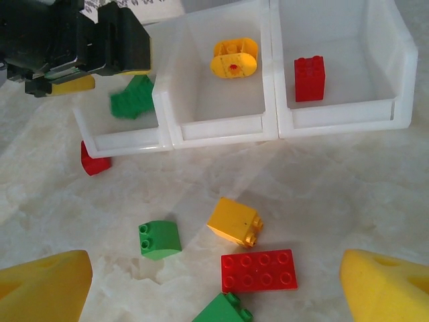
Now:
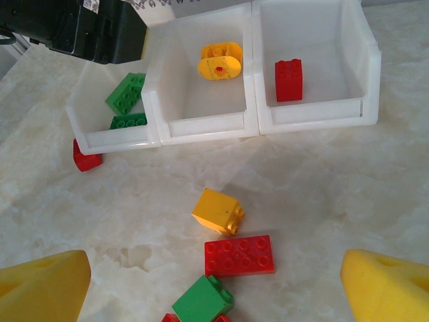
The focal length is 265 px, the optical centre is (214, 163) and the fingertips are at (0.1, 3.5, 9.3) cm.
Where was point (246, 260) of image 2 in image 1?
[266, 277]
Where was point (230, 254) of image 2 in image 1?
[249, 270]
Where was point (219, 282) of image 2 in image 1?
[238, 300]
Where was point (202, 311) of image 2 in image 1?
out of view
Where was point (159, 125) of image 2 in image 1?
[171, 128]
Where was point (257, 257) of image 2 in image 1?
[278, 273]
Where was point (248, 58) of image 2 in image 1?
[267, 56]
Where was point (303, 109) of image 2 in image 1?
[328, 112]
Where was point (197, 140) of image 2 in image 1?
[211, 144]
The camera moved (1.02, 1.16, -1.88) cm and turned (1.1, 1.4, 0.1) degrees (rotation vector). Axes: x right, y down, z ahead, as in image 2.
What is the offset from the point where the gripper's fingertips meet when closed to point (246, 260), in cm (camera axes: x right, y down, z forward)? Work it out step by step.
In image 1: (266, 277)
Lens distortion: small
Corrected for the turn = (266, 277) rotated by (-1.1, -1.4, -0.1) degrees = (260, 282)
Shift in y = 282 − 260 = 22 px
Pixels from centre = 282 − 163 = 119 px
Depth = (focal length × move down − pixels from centre × move ahead) / shift = (265 × 1.16 − 119 × (-1.88)) / 22 = (307.4 − (-223.72)) / 22 = 531.12 / 22 = 24.1 cm
Right of the camera = (x − centre x) × depth / focal length = (246 − 214) × 24.1 / 265 = 2.9 cm
Down from the camera = (y − centre y) × depth / focal length = (260 − 163) × 24.1 / 265 = 8.8 cm
Offset = (right, down, depth) − fingertips = (2.9, 8.8, 24.1) − (0.1, 3.5, 9.3) = (2.8, 5.3, 14.8) cm
Between the fingers? no
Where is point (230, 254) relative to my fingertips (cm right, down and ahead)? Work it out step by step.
In image 1: (249, 270)
Lens distortion: small
Corrected for the turn = (249, 270) rotated by (-1.1, -1.4, -0.1) degrees = (243, 276)
Shift in y = 276 − 254 = 22 px
Pixels from centre = 276 − 163 = 113 px
Depth = (focal length × move down − pixels from centre × move ahead) / shift = (265 × 1.16 − 113 × (-1.88)) / 22 = (307.4 − (-212.44)) / 22 = 519.84 / 22 = 23.6 cm
Right of the camera = (x − centre x) × depth / focal length = (230 − 214) × 23.6 / 265 = 1.4 cm
Down from the camera = (y − centre y) × depth / focal length = (254 − 163) × 23.6 / 265 = 8.1 cm
Offset = (right, down, depth) − fingertips = (1.4, 8.1, 23.6) − (0.1, 3.5, 9.3) = (1.3, 4.6, 14.3) cm
Between the fingers? no
